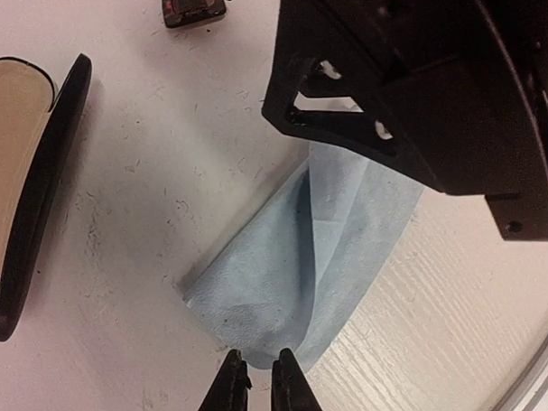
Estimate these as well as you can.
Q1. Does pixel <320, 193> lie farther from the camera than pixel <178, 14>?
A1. no

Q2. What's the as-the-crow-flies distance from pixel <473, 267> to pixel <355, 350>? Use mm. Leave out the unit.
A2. 87

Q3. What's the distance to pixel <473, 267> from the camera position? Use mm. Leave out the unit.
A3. 156

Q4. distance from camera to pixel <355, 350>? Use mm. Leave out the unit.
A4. 143

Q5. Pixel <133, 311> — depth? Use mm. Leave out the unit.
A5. 142

